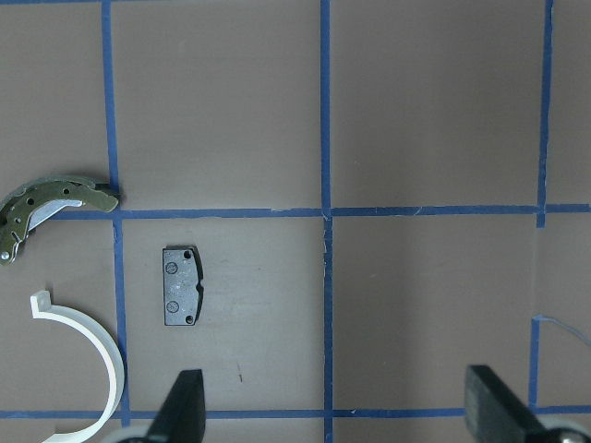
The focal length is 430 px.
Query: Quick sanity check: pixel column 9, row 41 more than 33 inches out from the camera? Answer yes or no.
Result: No.
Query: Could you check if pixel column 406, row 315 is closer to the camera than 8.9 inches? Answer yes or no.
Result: No.
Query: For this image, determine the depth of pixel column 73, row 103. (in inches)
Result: About 18.7 inches from the camera.
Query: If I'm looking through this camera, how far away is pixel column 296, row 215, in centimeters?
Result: Depth: 48.5 centimeters.
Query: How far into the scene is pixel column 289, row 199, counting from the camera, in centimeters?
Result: The depth is 48.4 centimeters.
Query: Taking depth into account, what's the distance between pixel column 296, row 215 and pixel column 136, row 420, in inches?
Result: About 12.2 inches apart.
